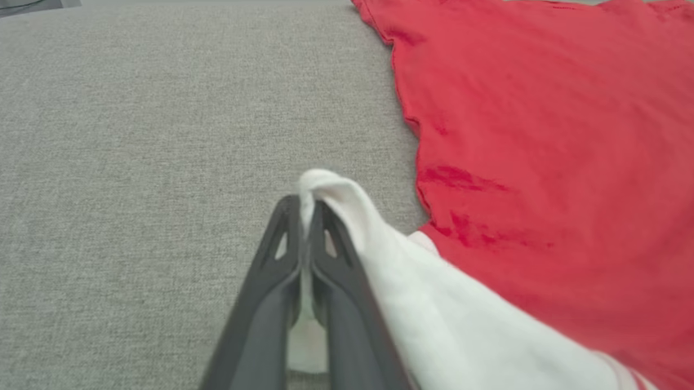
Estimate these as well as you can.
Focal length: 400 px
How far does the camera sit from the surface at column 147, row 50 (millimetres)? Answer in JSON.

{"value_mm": 264}

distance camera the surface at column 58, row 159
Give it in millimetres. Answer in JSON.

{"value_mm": 190}

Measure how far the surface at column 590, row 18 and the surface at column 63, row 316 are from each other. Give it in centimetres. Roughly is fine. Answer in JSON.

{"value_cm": 43}

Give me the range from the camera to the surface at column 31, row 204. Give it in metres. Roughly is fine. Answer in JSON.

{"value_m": 0.17}

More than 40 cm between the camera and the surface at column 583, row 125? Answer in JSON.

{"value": false}

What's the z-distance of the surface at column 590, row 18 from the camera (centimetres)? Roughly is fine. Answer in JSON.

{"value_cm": 35}

